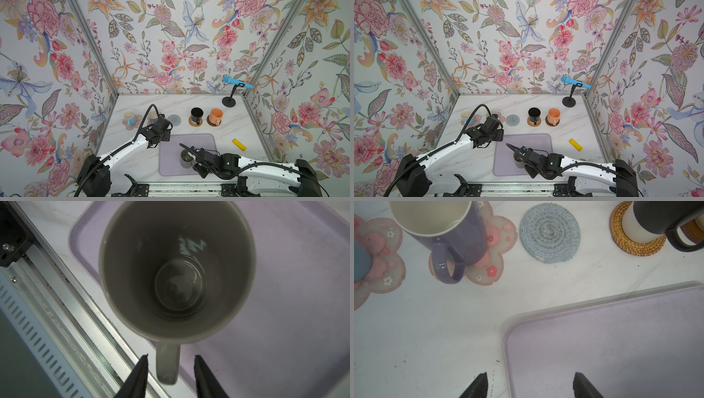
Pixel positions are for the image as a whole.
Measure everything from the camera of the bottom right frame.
Input: The grey ringed coaster at <550, 232> width?
Output: About 108 mm across.
